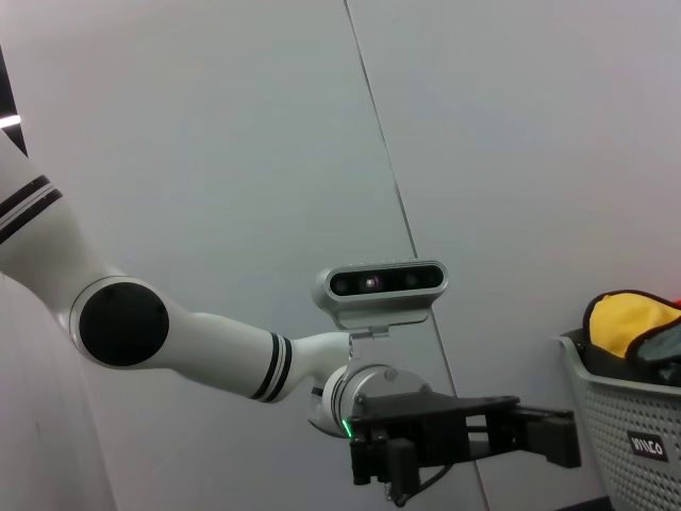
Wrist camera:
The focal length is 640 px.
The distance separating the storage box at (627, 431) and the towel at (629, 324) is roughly 10.3 cm.
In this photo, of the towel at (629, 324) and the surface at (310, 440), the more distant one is the surface at (310, 440).
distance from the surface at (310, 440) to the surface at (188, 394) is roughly 14.4 cm
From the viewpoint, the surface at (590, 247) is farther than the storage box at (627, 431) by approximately 17.7 cm.
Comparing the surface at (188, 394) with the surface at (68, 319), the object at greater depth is the surface at (188, 394).
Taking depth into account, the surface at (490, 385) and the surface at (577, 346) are 12.0 cm apart.
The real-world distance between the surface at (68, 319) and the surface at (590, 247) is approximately 55.5 cm.
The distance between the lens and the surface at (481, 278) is 73.5 cm.
